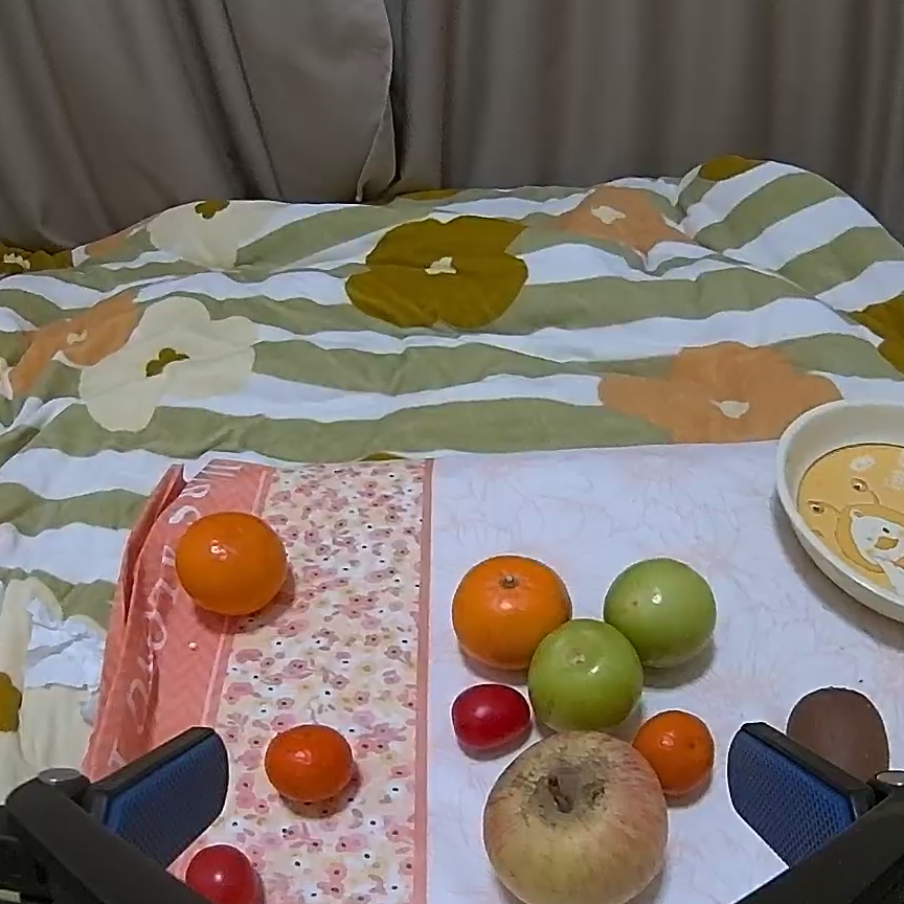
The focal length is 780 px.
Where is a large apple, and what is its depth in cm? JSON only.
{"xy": [573, 818], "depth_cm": 27.2}
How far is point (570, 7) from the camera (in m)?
1.146
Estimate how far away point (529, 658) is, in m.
0.375
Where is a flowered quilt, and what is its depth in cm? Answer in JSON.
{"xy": [16, 398], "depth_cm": 96.7}
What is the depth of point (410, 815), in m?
0.340
